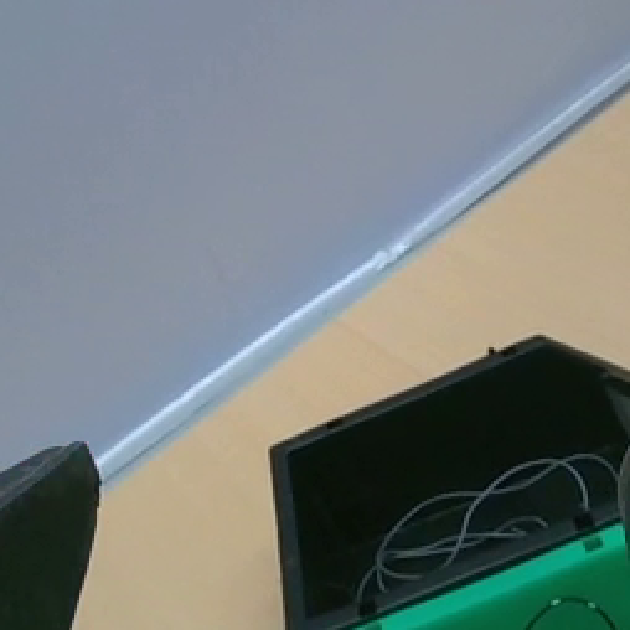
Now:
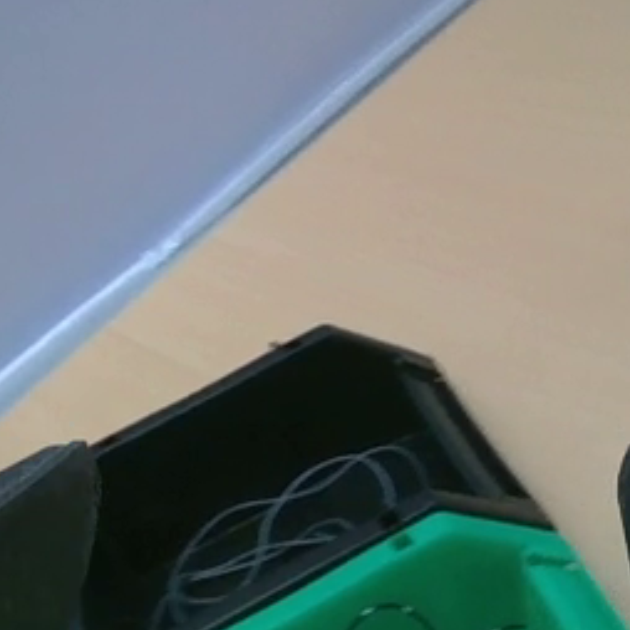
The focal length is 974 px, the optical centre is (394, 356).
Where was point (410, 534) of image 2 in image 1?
[601, 537]
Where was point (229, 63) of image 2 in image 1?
[469, 80]
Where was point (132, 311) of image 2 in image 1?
[362, 307]
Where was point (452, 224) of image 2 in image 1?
out of view
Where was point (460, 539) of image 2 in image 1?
out of view
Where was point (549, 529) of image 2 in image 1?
out of view
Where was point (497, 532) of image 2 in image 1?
out of view
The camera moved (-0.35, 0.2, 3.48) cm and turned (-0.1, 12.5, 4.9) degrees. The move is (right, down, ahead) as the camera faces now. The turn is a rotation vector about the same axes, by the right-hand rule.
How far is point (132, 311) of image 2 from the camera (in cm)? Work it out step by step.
Same point in image 1: (362, 307)
Lens distortion: small
With the camera's turn undone = (362, 307) rotated by (0.1, -12.5, -4.9) degrees = (140, 316)
Shift in x = 140 - 132 = 8 px, too small to triangulate
Depth ~ 61.1 cm
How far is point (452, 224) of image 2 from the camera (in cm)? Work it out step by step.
Same point in image 1: out of view, so can't triangulate
Depth ~ 57.9 cm
